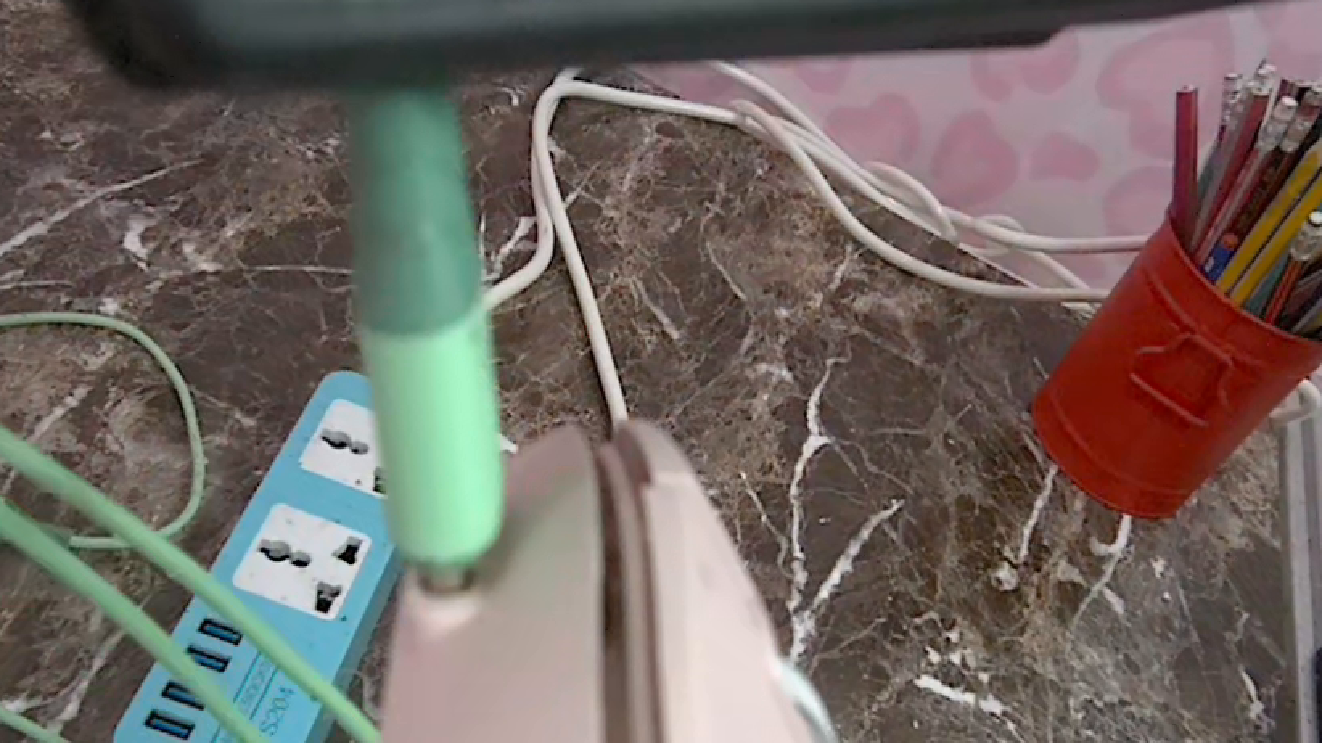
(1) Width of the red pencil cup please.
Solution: 8.4 cm
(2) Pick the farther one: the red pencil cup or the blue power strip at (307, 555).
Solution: The red pencil cup
